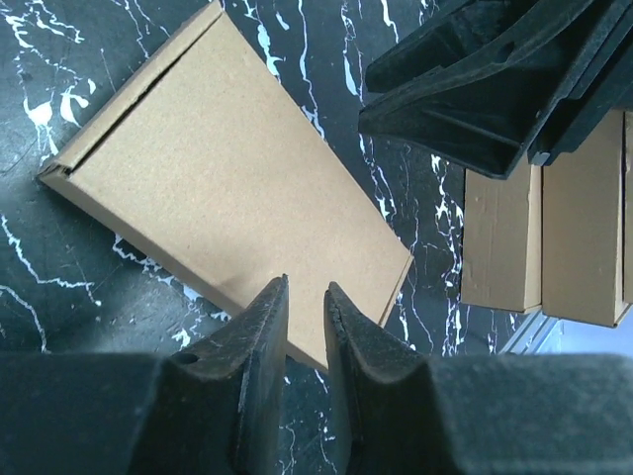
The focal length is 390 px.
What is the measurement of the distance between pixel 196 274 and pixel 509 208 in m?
0.326

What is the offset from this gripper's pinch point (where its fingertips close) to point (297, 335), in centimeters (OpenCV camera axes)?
(-0.4, 2.7, 3.8)

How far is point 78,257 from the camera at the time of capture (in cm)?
17.0

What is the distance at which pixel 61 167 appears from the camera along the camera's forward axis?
0.122m

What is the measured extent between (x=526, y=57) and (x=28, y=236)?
0.692 feet

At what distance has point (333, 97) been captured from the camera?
0.268m

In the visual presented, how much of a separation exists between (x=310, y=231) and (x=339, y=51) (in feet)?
0.495

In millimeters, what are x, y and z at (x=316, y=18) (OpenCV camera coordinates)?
(4, -146, 253)

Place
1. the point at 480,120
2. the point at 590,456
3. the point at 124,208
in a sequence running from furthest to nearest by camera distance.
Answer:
1. the point at 480,120
2. the point at 124,208
3. the point at 590,456

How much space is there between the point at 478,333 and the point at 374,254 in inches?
10.99

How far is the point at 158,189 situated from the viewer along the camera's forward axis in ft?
0.458

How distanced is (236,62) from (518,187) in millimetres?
309

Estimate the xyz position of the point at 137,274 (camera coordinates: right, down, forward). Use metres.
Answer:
(-0.083, 0.017, 0.187)

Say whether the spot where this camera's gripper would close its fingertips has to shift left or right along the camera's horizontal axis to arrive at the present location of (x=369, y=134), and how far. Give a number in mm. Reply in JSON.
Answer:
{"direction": "right", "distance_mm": 33}

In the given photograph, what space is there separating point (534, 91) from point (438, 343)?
279 mm

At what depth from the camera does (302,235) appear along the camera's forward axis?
0.187 m

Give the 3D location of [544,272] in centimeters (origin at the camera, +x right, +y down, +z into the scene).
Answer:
(23.6, 3.3, 38.6)

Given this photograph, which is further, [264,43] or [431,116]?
[264,43]

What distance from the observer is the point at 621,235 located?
0.343 m

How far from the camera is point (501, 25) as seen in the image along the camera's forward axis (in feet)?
0.609

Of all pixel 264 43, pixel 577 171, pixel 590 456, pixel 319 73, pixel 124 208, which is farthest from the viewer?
pixel 577 171

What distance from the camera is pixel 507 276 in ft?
1.228

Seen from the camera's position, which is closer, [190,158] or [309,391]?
[190,158]

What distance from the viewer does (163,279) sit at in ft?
0.642

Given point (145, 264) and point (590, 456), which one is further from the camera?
point (145, 264)

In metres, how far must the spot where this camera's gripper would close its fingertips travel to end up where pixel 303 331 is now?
0.048

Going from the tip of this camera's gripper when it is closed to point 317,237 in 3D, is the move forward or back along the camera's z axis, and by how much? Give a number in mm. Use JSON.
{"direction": "forward", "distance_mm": 46}
